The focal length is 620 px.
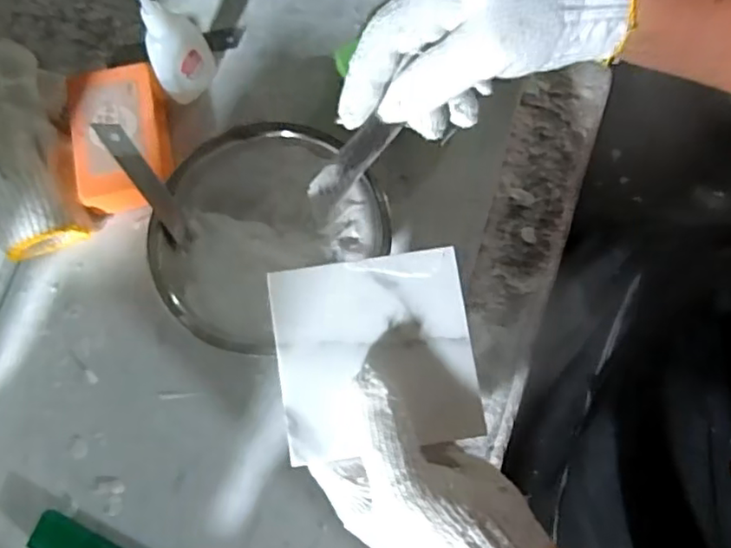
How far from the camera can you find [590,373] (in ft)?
1.643

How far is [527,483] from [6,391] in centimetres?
39.9

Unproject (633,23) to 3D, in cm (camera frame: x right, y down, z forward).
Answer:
(13.6, -12.6, 31.5)

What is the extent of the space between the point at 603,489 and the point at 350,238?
23.7 centimetres

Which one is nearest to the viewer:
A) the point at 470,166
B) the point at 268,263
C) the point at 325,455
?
the point at 325,455

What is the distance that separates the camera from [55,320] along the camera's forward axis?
0.419 m

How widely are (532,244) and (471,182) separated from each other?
61mm

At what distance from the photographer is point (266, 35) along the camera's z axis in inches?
18.38

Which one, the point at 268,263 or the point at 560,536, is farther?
the point at 560,536

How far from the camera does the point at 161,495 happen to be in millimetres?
390

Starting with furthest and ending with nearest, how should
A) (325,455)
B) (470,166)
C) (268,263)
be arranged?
(470,166) → (268,263) → (325,455)

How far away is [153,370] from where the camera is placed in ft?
1.342

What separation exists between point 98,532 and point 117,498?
22 mm

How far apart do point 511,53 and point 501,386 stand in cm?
21.2

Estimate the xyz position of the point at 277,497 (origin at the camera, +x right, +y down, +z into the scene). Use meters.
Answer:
(-0.056, 0.141, 0.384)

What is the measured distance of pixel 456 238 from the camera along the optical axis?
42.7 cm

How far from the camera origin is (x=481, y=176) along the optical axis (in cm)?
43.6

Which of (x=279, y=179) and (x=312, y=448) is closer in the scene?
(x=312, y=448)

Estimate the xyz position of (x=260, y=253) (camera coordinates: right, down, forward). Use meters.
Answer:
(-0.067, -0.013, 0.396)

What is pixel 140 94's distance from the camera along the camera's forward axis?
43.0cm

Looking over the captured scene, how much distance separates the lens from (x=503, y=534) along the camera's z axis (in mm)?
284

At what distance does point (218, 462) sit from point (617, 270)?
0.338 meters

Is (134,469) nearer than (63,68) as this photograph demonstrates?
Yes
